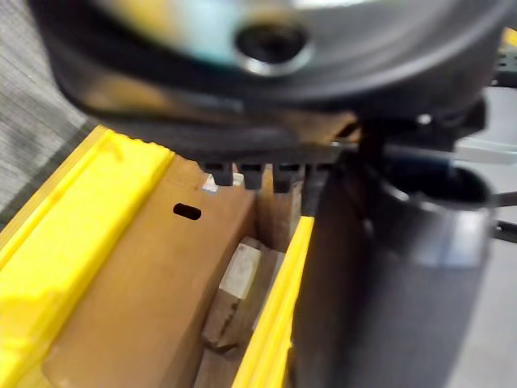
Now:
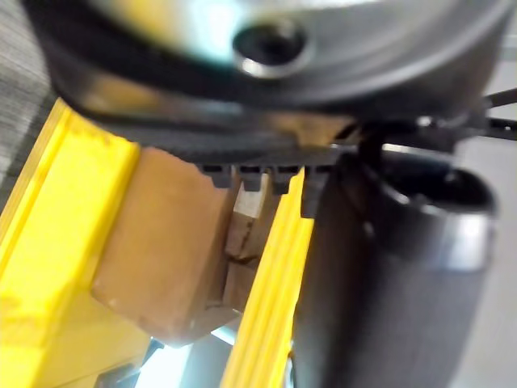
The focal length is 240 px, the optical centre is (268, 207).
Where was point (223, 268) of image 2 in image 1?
[197, 356]
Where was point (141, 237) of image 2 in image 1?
[114, 307]
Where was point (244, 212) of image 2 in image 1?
[230, 291]
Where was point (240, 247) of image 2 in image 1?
[219, 333]
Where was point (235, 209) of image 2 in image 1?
[221, 286]
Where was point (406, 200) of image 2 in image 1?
on the gripper
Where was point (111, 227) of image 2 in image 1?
[84, 292]
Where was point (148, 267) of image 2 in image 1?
[113, 344]
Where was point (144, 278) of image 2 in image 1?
[105, 358]
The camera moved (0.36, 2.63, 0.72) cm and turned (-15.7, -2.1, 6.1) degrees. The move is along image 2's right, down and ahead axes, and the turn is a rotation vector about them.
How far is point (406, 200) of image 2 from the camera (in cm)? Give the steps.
Same point in image 1: it moves with the camera, so can't triangulate
Depth by eye ≈ 4.2 cm
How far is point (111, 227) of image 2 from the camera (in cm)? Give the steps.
Same point in image 1: (84, 292)
Lens distortion: small
With the camera's turn undone = (84, 292) rotated by (15.7, 2.1, -6.1) degrees = (114, 238)
Parallax in y = 238 - 227 = 11 px
Pixels from centre = 238 - 207 = 31 px
Depth = (focal length × move down - pixels from centre × move ahead) / parallax = (240 × 2.63 - 31 × 0.72) / 11 = (631.2 - 22.32) / 11 = 608.88 / 11 = 55.4 cm
